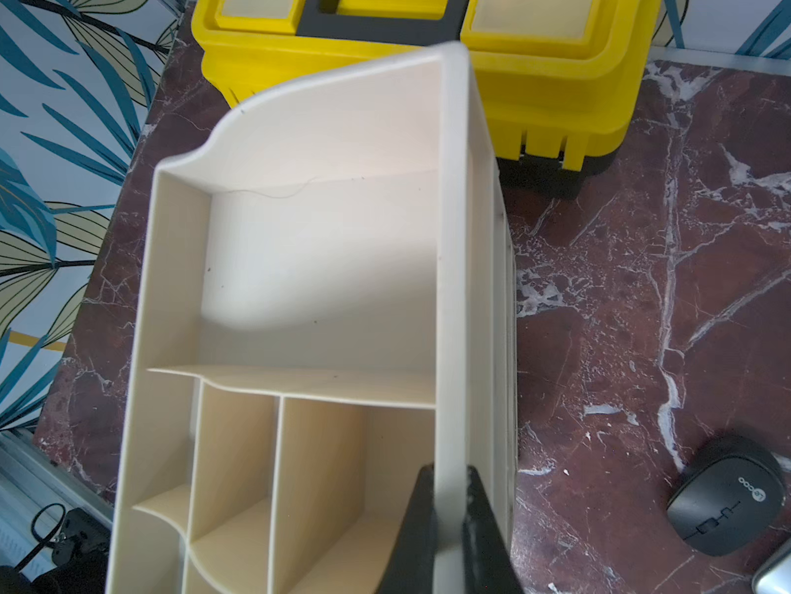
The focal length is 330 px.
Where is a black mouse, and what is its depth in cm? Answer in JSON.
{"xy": [725, 502], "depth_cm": 27.5}
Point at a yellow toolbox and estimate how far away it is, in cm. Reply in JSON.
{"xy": [557, 54], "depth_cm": 19.8}
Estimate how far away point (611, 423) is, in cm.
32.6
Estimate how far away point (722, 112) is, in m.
0.33
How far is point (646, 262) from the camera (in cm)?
33.4
